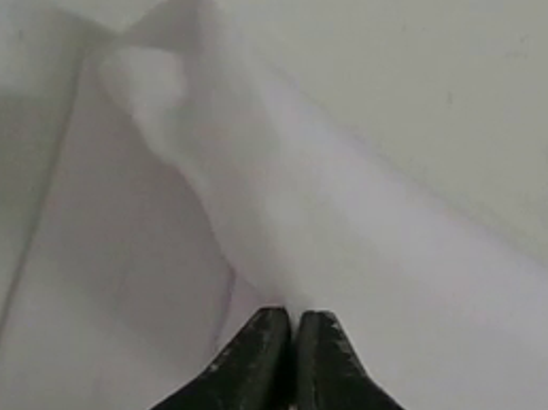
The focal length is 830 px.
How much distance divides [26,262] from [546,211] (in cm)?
28.8

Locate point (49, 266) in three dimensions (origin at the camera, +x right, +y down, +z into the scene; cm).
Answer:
(-6.1, 1.7, 23.0)

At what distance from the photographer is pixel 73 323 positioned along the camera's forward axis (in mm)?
233

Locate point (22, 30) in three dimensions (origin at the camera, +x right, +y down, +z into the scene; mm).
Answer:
(-68, -47, 230)

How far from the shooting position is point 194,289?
0.262 meters

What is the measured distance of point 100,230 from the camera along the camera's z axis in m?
0.241

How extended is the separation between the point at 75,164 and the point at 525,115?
0.257 m

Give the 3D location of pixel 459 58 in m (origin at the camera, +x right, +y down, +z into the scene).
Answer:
(0.085, -0.067, 0.377)

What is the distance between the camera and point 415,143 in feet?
1.143

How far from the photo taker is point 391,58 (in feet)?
1.122

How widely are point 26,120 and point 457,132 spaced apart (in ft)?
0.679

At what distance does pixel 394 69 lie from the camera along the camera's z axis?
343 mm

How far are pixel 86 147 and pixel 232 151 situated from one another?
0.152ft

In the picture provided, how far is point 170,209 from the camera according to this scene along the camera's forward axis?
259 millimetres

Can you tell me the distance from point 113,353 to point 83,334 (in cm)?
1.1

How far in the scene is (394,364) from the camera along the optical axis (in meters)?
0.276

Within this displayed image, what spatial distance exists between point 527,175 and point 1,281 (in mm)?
279

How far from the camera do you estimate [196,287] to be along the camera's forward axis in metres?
0.263
